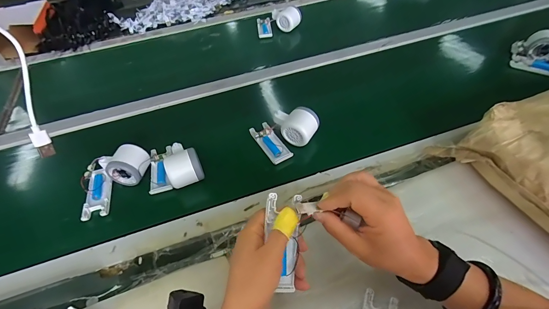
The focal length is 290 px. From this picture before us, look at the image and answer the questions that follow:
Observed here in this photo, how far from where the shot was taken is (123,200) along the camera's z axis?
19.60 inches

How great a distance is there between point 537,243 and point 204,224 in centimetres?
47.1

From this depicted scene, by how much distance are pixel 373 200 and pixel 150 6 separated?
94.9 centimetres

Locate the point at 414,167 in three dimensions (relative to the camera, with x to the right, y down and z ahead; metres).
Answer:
(0.238, 0.022, 0.493)

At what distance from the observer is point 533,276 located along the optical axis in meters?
0.38

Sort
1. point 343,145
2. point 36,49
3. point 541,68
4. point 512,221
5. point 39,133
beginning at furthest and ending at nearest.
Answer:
point 343,145 → point 36,49 → point 541,68 → point 512,221 → point 39,133

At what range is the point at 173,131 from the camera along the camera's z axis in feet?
2.77

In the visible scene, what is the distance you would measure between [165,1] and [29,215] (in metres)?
0.70

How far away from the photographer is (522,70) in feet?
2.18

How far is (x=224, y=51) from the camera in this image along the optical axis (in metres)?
0.83

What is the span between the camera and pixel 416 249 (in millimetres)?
301

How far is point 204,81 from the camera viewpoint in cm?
84.7

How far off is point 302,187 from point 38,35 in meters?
0.93

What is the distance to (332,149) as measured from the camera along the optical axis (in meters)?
1.24

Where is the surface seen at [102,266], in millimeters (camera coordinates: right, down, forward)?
(-252, 163, 424)

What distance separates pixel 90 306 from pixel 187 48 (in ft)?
2.21

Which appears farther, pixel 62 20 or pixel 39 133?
pixel 62 20

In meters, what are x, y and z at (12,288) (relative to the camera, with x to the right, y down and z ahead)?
(-0.372, 0.189, 0.412)

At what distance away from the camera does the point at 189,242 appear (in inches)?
17.39

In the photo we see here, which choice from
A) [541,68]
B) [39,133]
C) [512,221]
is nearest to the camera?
[39,133]

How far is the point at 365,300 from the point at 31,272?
483 millimetres

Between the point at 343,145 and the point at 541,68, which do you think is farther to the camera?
the point at 343,145

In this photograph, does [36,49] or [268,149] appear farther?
[36,49]
